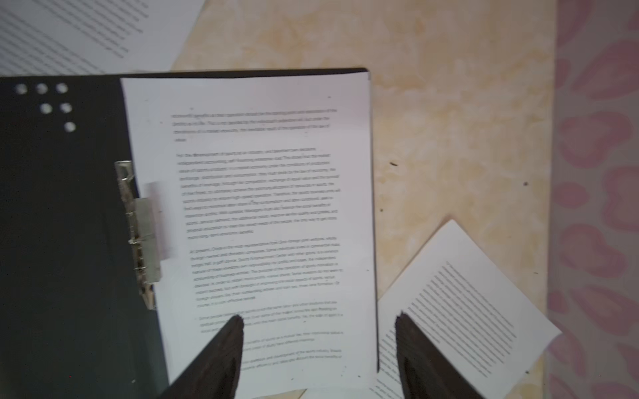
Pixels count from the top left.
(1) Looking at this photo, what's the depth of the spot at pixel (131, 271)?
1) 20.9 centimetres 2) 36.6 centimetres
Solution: 1
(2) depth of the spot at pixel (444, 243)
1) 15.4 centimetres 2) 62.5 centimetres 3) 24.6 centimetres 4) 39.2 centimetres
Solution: 3
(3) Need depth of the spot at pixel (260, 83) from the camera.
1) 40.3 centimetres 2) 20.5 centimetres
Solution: 2
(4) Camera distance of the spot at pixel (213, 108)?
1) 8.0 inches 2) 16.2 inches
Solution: 1
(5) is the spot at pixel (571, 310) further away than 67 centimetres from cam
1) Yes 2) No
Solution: 2
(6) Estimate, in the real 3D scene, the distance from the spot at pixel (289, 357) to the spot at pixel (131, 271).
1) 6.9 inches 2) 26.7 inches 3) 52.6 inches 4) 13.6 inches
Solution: 1
